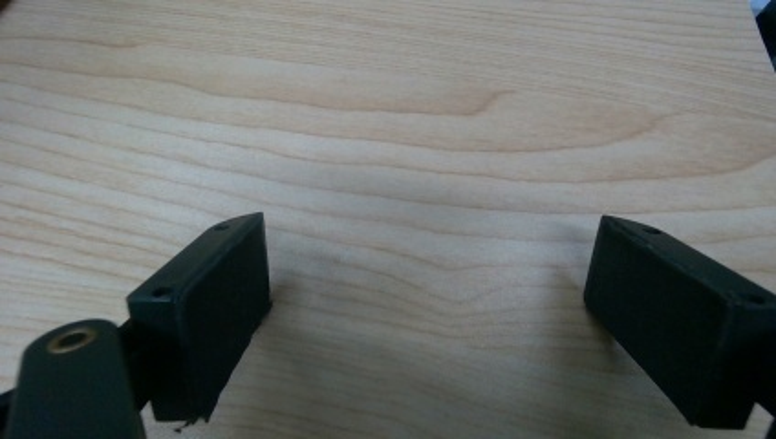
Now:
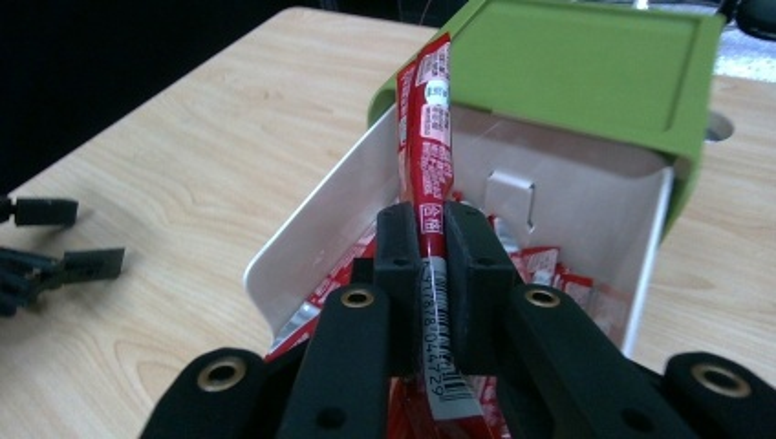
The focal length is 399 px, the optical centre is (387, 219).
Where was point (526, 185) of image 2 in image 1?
out of view
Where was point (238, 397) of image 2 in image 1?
on the gripper
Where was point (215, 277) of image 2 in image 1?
out of view
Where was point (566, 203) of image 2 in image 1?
out of view
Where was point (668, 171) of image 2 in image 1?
out of view
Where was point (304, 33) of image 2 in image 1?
out of view
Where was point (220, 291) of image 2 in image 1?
out of view
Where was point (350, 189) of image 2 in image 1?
out of view
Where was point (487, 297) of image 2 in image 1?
on the gripper
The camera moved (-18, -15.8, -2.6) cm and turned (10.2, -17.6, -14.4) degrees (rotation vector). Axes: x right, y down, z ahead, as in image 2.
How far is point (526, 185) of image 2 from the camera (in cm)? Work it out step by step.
Match in image 1: out of view, so can't triangulate
Depth ≈ 21.4 cm
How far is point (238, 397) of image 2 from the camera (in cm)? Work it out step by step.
Match in image 1: it moves with the camera, so can't triangulate
Depth ≈ 5.4 cm
